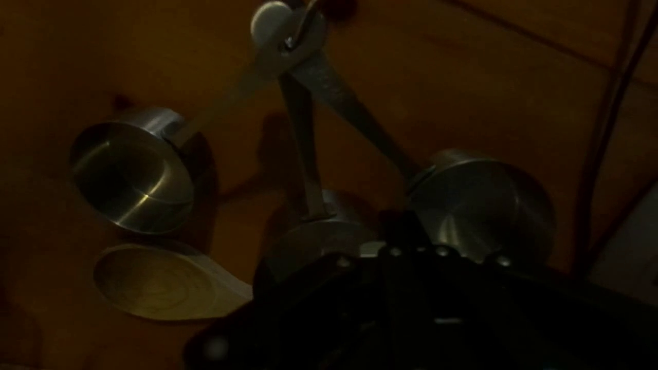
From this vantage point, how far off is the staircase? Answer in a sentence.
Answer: I can't tell, because I don't see any staircase.
If you stretched a string from point 394,109 straight to point 94,31, how long would it be? Tell me briefly.
Answer: About 0.156 meters.
Give the pixel coordinates of a wooden spoon.
Answer: 154,282
